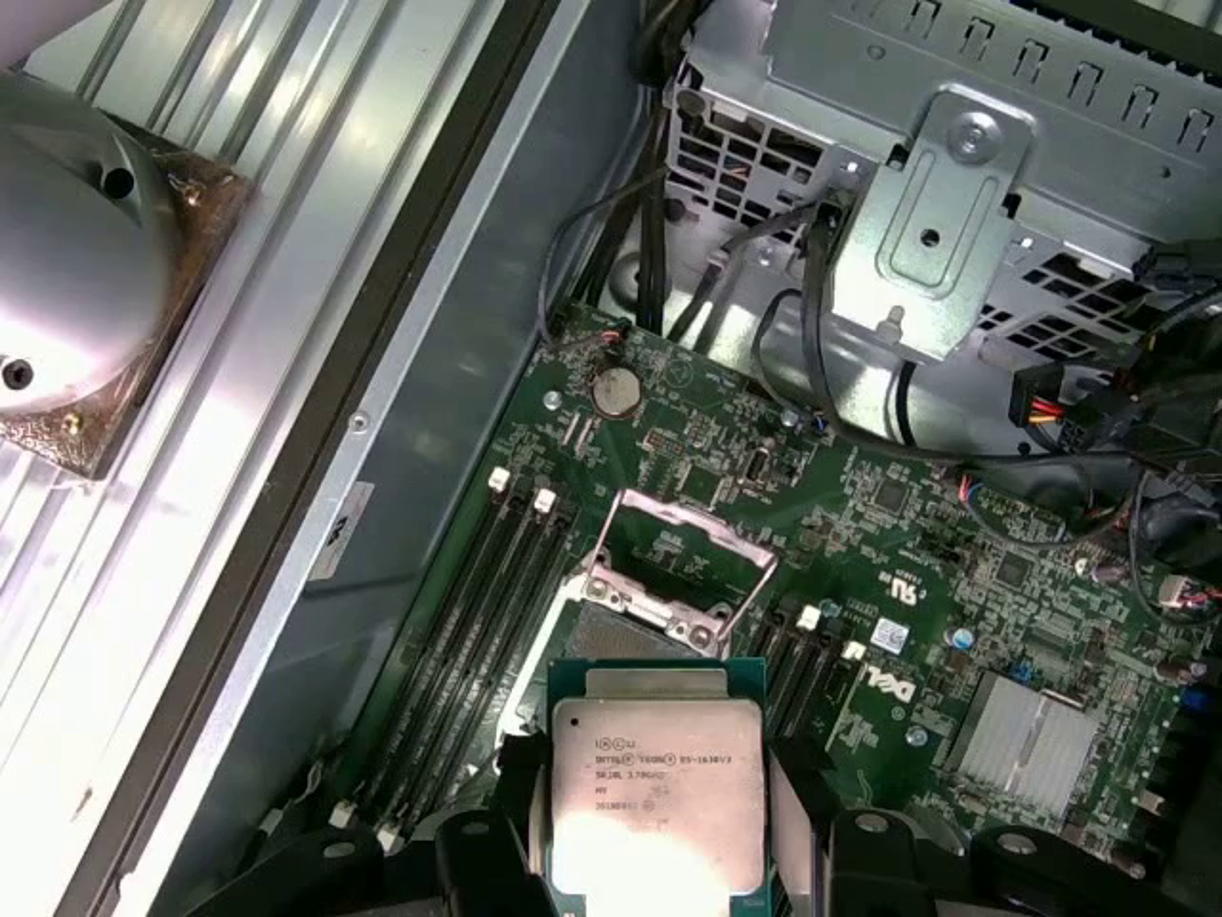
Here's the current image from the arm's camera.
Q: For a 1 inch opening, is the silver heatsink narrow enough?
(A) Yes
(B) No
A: (B) No
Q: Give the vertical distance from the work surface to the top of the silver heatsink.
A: 0.6 inches
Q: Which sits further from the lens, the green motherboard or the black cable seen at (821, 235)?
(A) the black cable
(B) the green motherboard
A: (B) the green motherboard
